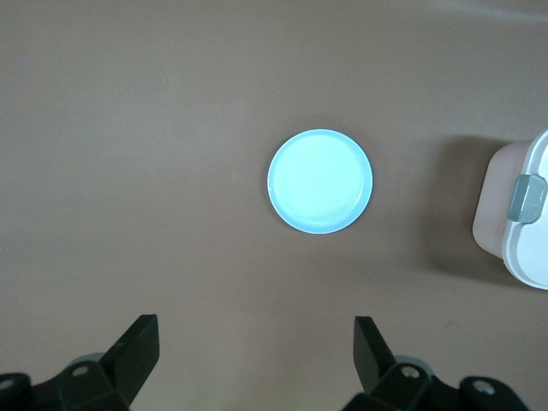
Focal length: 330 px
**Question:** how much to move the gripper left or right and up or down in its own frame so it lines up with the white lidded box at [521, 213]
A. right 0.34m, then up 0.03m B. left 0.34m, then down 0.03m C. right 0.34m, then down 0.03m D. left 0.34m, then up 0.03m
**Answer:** A

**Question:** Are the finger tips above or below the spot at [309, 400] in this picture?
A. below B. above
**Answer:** B

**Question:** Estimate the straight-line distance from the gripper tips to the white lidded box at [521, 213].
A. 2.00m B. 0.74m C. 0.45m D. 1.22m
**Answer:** C

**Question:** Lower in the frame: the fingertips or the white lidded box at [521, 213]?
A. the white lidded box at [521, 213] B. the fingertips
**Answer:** B

